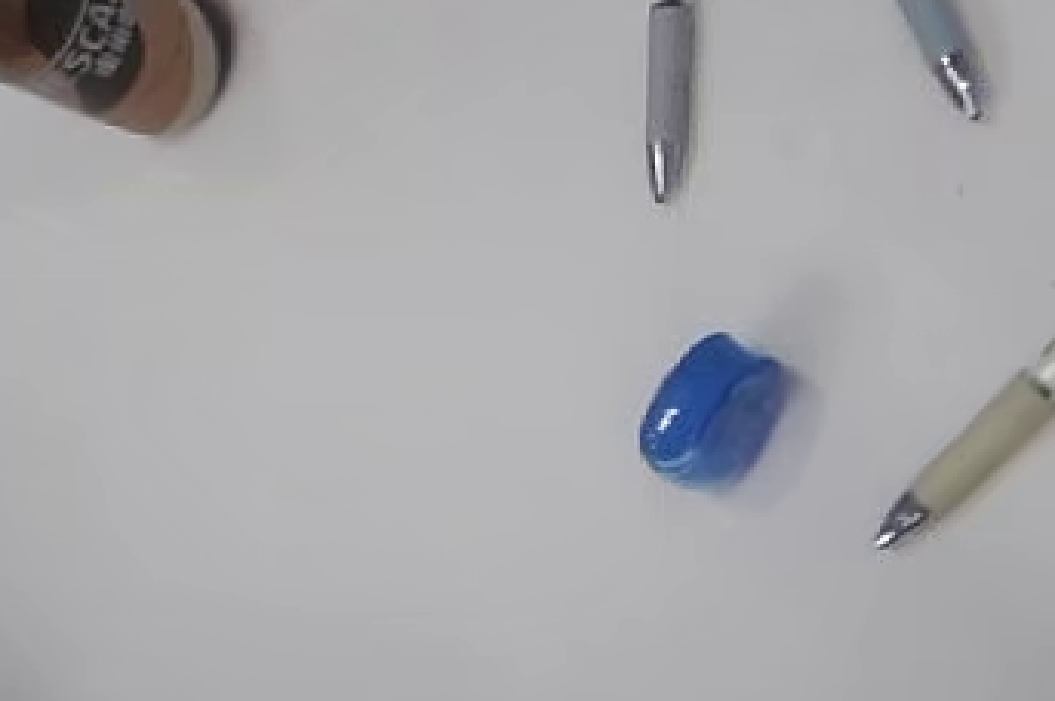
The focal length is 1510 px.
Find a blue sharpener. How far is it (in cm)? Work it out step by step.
Position in the image: (715, 413)
Opposite edges: (678, 481), (747, 350)
Apparent span = sqrt((747 - 678)^2 + (481 - 350)^2) = 148 px
True span ≈ 3.8 cm
Depth = focal length * true span / apparent span = 1510 * 3.8 / 148 = 38.8 cm
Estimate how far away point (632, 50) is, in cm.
44.4
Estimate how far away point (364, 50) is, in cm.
50.1
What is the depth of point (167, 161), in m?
0.547
